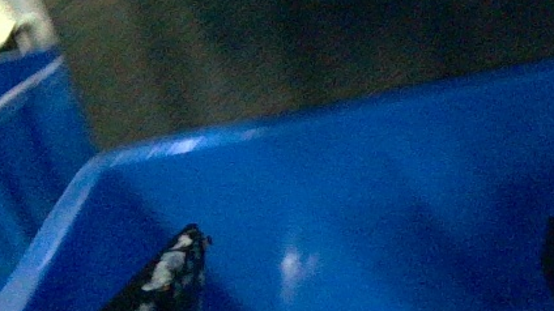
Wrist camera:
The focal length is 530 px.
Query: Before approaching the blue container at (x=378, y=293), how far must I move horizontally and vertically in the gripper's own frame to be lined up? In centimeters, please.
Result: right by 2.4 centimeters / down by 20.5 centimeters
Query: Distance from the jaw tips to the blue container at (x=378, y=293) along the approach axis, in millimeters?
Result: 165 millimeters
